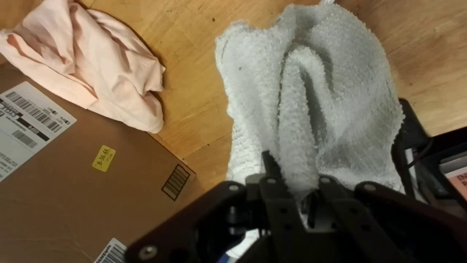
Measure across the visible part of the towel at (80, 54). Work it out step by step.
True size: about 25.5 cm
Edge pixels: (17, 25), (160, 91)
Size in pixels = sqrt((160 - 17)^2 + (91 - 25)^2) = 157 px
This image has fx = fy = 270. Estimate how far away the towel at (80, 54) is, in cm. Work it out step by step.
Depth = focal length * true size / size in pixels = 270 * 25.5 / 157 = 43.9 cm
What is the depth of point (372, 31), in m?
0.32
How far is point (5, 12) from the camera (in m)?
0.49
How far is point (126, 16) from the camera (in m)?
0.42
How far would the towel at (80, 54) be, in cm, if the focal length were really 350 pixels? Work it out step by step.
Depth = focal length * true size / size in pixels = 350 * 25.5 / 157 = 56.8 cm
